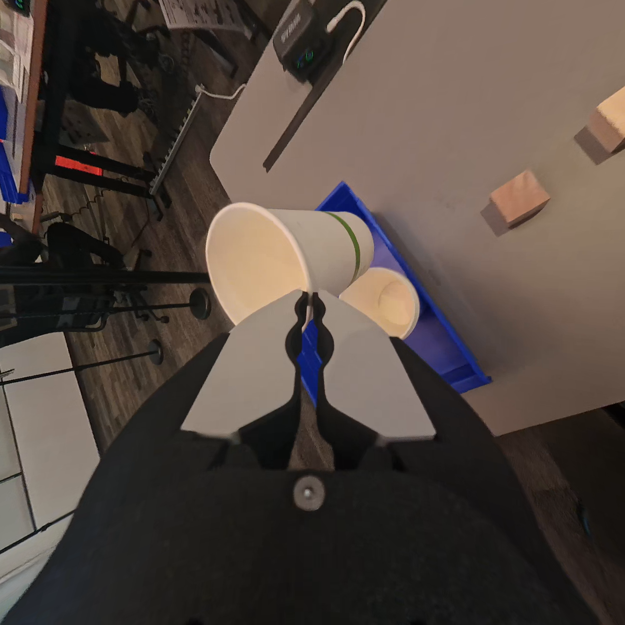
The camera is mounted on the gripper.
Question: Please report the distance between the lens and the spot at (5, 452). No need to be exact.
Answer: About 123 inches.

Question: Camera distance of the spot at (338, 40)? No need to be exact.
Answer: About 16 inches.

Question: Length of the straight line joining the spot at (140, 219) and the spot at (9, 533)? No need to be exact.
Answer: About 145 inches.

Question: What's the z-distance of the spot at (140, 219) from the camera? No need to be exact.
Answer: About 95 inches.

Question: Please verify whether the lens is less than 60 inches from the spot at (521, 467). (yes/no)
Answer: Yes.

